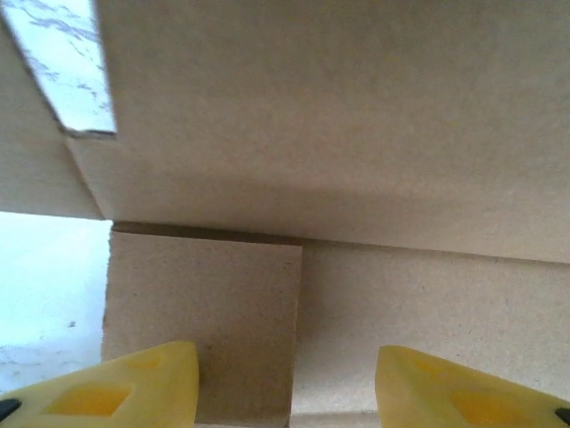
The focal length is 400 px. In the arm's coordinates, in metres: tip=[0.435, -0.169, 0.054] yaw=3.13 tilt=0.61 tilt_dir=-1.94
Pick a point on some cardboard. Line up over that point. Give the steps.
Cardboard: at (224, 295)
Where the gripper would land: (283, 357)
Error right in the picture ~ -0.015 m
Error up in the picture ~ 0.016 m
Picture right, in the arm's axes = (cos(yaw), sin(yaw)) = (cos(3.13), sin(3.13)) = (-1.000, 0.012)
Picture up, in the arm's axes = (-sin(yaw), cos(yaw)) = (-0.012, -1.000)
Move = error right * picture right + error up * picture up = -0.015 * (-1.000, 0.012) + 0.016 * (-0.012, -1.000) = (0.015, -0.016) m
Target = tip + move = (0.435, -0.169) + (0.015, -0.016) = (0.450, -0.185) m
Length of the move = sqrt(0.015**2 + (-0.016)**2) = 0.022 m
Lined up before the move (within 0.02 m)? 0.022 >= 0.02, so no
